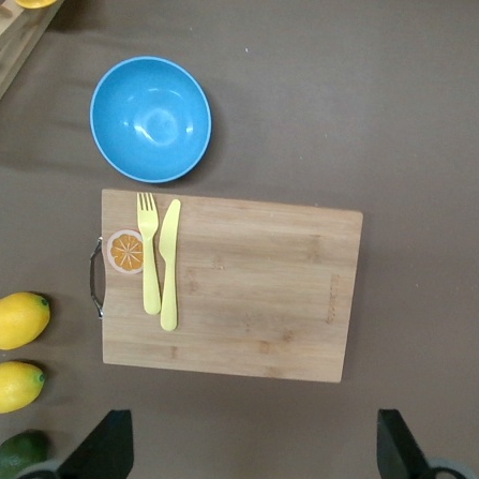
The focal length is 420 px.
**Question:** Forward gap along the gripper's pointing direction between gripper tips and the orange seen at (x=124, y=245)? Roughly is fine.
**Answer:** 0.37 m.

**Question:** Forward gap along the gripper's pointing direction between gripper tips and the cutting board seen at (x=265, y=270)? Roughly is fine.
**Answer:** 0.38 m.

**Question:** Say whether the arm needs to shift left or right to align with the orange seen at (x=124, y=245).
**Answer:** Left.

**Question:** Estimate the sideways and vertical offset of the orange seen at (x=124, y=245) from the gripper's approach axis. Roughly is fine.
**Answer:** Left by 0.19 m; up by 0.05 m.

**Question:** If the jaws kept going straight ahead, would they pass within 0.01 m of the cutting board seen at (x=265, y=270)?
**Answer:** No.

